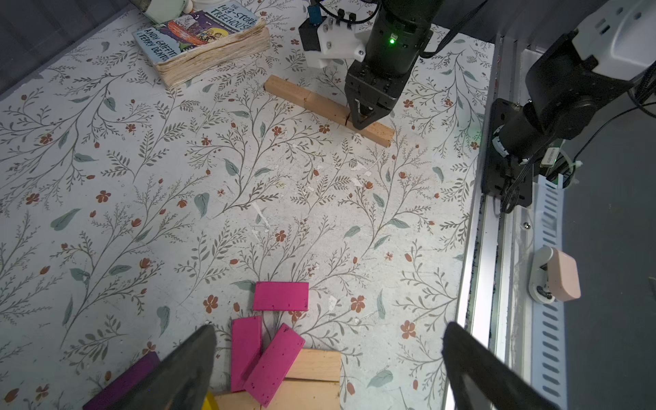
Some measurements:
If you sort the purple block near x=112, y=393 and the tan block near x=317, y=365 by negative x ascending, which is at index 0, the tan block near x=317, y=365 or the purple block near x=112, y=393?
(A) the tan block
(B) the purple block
(A) the tan block
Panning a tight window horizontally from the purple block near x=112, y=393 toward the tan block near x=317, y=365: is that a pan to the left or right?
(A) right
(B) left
(A) right
